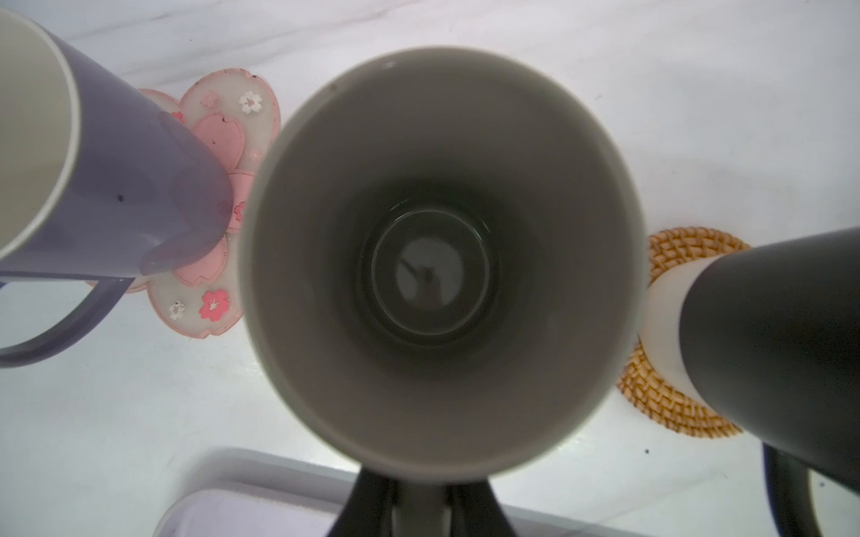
Am I, at my fingertips, closer than 70 millimeters to the mug seen at 118,193? True or false?
Answer: false
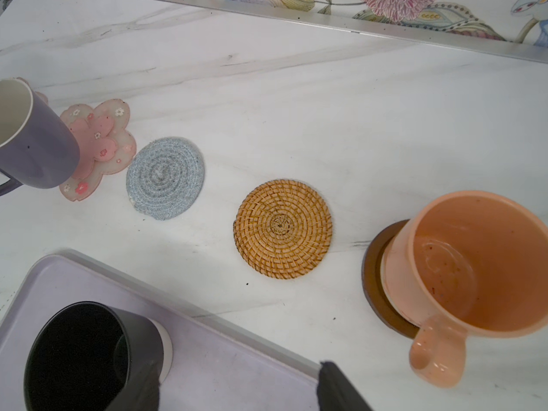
Am I, at my fingertips, closer than 500 millimeters to the peach mug seen at 474,275? True or false?
Answer: true
